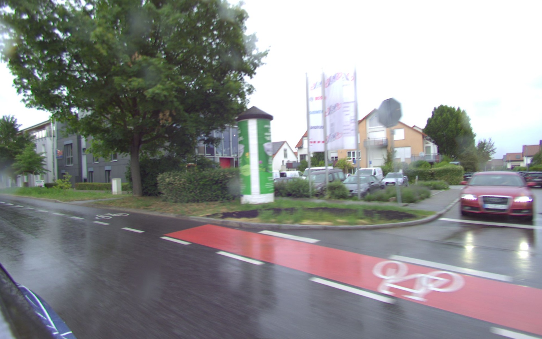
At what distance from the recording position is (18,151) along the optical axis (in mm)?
30193

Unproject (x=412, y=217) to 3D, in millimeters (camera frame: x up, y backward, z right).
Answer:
(-1270, -7566, 3912)

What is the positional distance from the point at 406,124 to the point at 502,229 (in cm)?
3681

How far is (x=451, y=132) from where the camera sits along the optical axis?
4920 cm

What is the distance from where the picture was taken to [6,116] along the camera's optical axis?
31.1 meters

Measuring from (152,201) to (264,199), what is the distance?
17.0ft

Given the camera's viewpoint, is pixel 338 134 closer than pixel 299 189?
Yes

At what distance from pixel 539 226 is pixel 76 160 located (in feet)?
129

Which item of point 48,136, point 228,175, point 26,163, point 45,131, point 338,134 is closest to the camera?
point 228,175

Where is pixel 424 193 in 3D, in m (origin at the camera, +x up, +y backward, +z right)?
(-1.19, -13.80, 7.75)

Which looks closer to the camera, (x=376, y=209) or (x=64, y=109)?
(x=376, y=209)

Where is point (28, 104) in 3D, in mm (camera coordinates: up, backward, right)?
(2732, -12416, -10527)

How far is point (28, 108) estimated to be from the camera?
1246 cm

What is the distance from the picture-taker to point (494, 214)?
326 inches

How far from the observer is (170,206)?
10.5 meters

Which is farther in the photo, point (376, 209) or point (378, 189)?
point (378, 189)

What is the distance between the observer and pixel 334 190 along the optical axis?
14.1m

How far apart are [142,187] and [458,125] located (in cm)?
5349

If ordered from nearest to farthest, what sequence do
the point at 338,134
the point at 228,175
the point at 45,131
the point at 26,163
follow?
1. the point at 228,175
2. the point at 338,134
3. the point at 26,163
4. the point at 45,131

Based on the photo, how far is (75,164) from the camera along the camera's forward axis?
33717mm

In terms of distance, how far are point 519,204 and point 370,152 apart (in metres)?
38.3

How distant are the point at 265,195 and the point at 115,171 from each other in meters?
23.9

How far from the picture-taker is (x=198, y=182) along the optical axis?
432 inches
